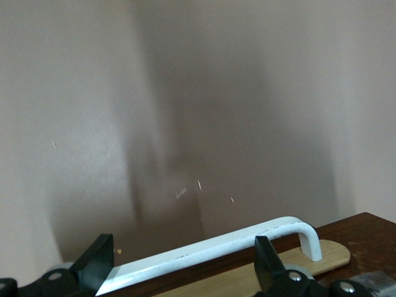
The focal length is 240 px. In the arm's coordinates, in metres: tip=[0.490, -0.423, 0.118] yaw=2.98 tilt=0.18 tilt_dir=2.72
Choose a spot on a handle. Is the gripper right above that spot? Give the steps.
Handle: at (223, 247)
Spot straight below the gripper: (185, 241)
Error right in the image ≈ 0.024 m
Error up in the image ≈ -0.002 m
Image right, in the arm's axes = (cos(yaw), sin(yaw)) = (cos(2.98), sin(2.98)) = (-0.987, 0.161)
Image up, in the arm's axes = (-sin(yaw), cos(yaw)) = (-0.161, -0.987)
Move = error right × image right + error up × image up = 0.024 × (-0.987, 0.161) + (-0.002) × (-0.161, -0.987) = (-0.023, 0.006) m
New position = tip + move = (0.490, -0.423) + (-0.023, 0.006) = (0.467, -0.417) m
Length of the move = √((-0.023)² + 0.006²) = 0.024 m
Lined up (within 0.02 m)? 0.024 ≥ 0.02, so no
